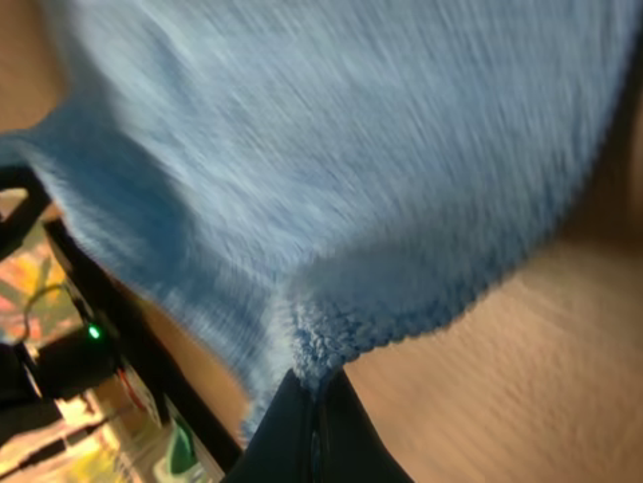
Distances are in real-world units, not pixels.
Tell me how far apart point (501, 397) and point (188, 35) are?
15.3 cm

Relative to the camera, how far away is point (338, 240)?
139 mm

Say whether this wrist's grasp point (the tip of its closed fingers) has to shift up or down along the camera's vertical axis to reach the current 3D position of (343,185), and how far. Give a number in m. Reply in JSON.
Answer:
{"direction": "up", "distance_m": 0.051}

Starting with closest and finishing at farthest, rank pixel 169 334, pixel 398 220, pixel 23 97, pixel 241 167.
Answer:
pixel 398 220 → pixel 241 167 → pixel 169 334 → pixel 23 97

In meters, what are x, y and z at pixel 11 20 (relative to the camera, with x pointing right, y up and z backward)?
(-0.234, 0.166, -0.317)

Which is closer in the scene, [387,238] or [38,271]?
[387,238]

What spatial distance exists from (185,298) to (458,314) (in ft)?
0.534

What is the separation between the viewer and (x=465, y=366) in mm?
122

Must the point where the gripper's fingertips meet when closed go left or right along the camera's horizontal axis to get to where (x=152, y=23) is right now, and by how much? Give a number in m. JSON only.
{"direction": "left", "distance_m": 0.063}

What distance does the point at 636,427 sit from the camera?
9.3 centimetres

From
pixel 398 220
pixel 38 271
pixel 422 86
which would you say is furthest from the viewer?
pixel 38 271

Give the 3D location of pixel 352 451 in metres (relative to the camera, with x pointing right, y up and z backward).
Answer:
(0.005, -0.030, -0.063)

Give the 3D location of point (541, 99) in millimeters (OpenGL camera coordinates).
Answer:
(40, 26, -79)

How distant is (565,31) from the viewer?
0.237ft

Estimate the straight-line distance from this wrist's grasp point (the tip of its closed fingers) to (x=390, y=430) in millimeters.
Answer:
83

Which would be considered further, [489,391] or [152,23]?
[152,23]

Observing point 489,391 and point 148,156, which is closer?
point 489,391

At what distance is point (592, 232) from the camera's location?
0.271 ft

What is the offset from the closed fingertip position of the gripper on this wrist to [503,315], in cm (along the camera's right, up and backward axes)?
(4.6, 1.7, -1.0)

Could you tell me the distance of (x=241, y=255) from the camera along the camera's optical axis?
0.192 metres

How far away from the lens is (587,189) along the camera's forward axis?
80 millimetres

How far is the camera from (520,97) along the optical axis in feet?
0.268

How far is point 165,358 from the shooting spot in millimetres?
395

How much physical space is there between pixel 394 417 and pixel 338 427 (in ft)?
0.332

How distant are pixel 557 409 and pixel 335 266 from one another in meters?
0.069

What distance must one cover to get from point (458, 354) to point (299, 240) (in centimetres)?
6.5
